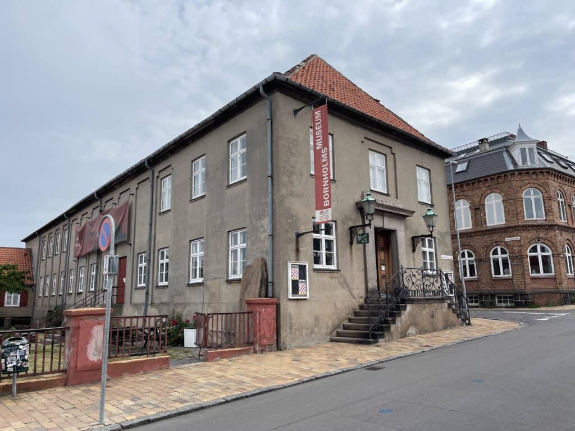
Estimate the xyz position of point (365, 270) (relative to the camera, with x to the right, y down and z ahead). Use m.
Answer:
(2.61, 1.84, 14.47)

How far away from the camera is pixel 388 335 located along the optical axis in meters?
12.4

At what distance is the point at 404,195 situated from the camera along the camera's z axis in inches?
664

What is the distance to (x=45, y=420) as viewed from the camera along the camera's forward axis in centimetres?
581

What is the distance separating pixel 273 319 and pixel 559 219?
2680cm

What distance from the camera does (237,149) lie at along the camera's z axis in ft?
48.6

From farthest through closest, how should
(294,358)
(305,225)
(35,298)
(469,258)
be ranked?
(35,298) → (469,258) → (305,225) → (294,358)

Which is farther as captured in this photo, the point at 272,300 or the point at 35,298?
the point at 35,298

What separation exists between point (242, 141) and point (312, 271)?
16.6 ft

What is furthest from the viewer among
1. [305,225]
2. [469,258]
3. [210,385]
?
[469,258]

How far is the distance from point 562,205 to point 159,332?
1224 inches

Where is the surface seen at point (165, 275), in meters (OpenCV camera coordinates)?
(-5.01, 2.46, 17.92)

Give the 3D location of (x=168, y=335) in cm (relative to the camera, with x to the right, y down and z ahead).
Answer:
(-400, 404, 1465)

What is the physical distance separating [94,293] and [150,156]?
8.23m

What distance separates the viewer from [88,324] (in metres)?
7.96

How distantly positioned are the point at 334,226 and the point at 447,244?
702 cm

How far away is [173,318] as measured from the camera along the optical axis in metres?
15.6

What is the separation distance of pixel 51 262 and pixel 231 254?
27.3 metres

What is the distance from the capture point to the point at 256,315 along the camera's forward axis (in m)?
11.1

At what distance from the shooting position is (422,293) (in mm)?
14664

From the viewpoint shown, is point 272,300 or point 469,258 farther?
point 469,258

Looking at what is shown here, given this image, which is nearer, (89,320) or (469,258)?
(89,320)

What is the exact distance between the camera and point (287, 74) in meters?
15.1
